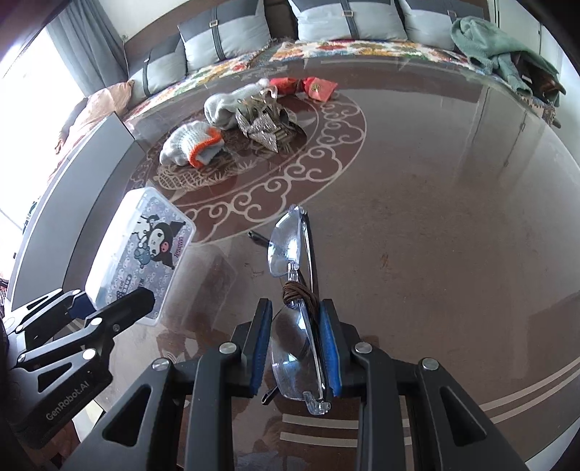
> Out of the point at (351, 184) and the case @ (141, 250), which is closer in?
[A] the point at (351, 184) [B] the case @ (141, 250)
B
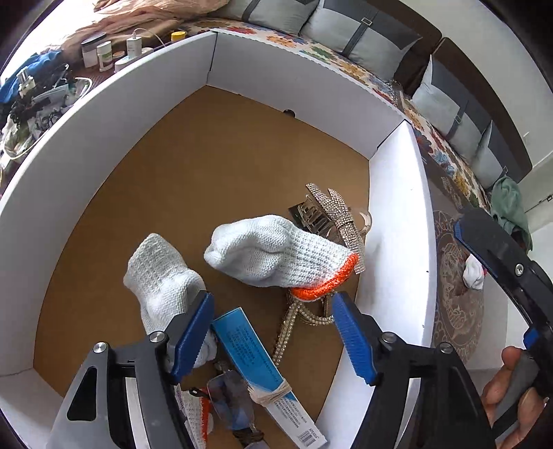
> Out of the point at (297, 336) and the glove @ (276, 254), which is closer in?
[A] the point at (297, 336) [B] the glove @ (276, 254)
B
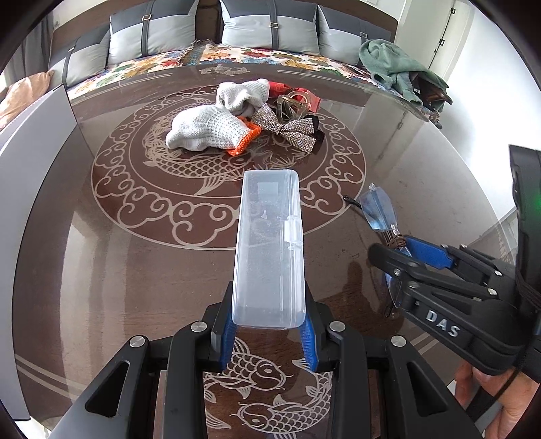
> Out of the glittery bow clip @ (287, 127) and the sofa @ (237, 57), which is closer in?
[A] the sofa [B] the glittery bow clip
B
